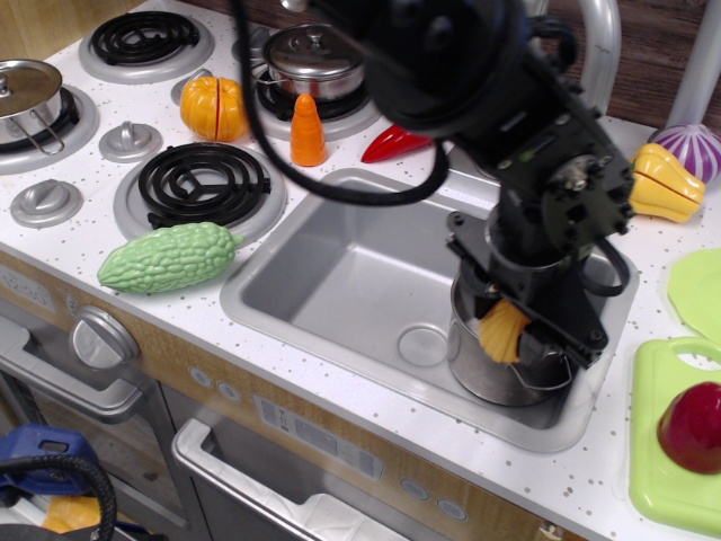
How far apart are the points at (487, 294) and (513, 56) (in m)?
0.224
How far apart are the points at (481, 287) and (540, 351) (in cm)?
4.5
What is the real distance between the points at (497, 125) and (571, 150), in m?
0.032
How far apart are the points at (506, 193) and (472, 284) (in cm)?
8.9
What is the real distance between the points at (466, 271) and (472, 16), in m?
0.205
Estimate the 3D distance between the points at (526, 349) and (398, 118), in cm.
20.5
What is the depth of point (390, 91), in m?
0.186
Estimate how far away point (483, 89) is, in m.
0.176
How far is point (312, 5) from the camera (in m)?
0.167
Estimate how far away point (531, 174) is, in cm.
23.0
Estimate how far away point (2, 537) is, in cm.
25.7
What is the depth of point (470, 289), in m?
0.370
